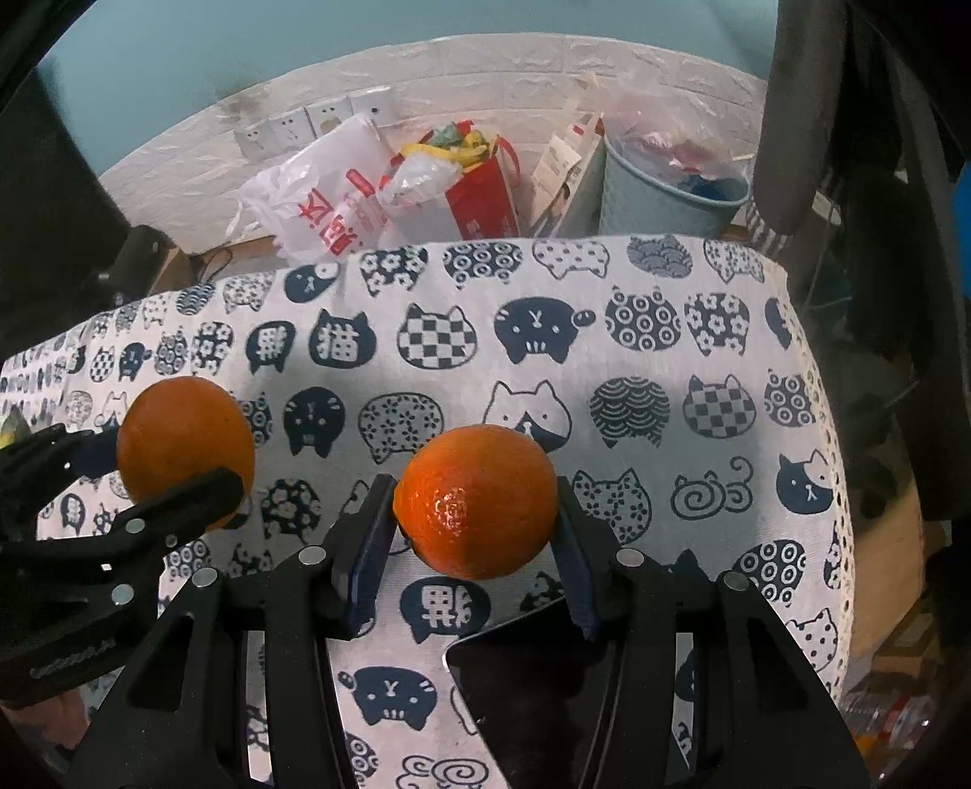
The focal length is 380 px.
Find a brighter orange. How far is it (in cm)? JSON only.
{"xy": [477, 505], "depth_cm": 8.8}
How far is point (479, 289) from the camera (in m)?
0.187
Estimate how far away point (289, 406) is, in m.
0.186
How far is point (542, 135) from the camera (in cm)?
54.4
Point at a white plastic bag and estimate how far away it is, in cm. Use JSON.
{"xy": [321, 209], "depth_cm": 53.5}
